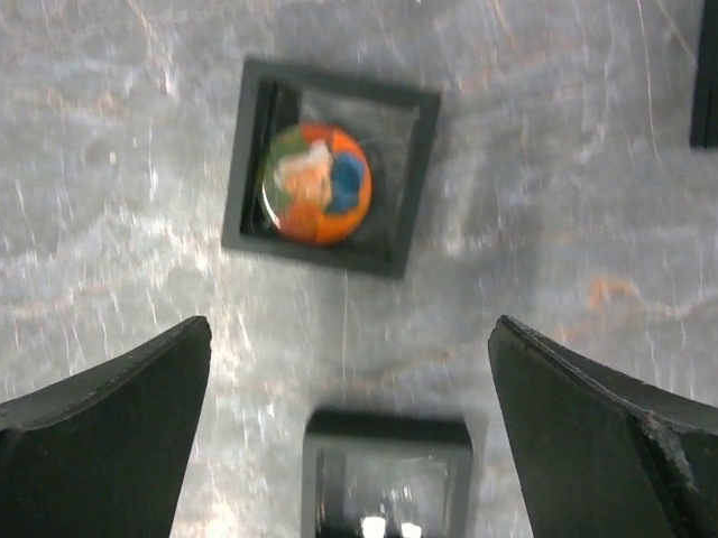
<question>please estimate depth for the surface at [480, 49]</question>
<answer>18.0 cm.</answer>
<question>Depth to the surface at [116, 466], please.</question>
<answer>8.9 cm.</answer>
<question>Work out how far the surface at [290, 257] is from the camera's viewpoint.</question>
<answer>18.4 cm.</answer>
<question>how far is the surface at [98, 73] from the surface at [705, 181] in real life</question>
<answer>24.1 cm.</answer>
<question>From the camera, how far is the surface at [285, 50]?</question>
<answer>18.6 cm.</answer>
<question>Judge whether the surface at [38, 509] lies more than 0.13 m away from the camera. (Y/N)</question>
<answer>N.</answer>
